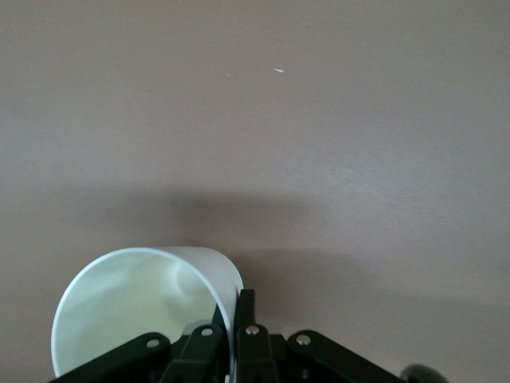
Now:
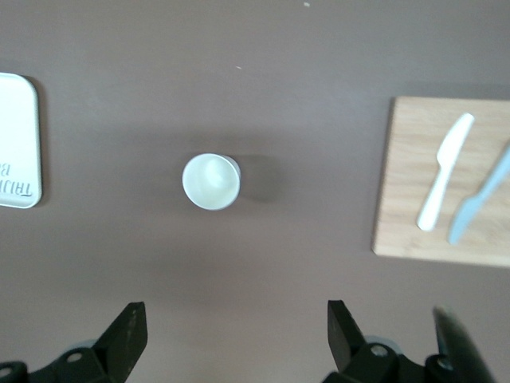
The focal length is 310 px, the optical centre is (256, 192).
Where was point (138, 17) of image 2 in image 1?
out of view
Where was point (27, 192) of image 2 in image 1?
out of view
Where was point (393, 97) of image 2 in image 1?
out of view
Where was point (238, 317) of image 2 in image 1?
out of view
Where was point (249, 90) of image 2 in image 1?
[293, 112]
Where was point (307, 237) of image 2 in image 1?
out of view
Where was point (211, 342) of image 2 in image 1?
out of view
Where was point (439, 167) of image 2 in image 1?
out of view
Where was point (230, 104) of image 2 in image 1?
[254, 136]
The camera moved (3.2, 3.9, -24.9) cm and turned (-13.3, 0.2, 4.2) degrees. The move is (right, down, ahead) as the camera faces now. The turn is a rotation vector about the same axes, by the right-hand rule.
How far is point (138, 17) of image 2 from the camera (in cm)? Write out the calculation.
Match in image 1: out of view, so can't triangulate
Depth by eye ~ 45.2 cm
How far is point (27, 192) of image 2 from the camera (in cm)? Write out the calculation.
Match in image 1: out of view, so can't triangulate
Depth by eye ~ 53.0 cm
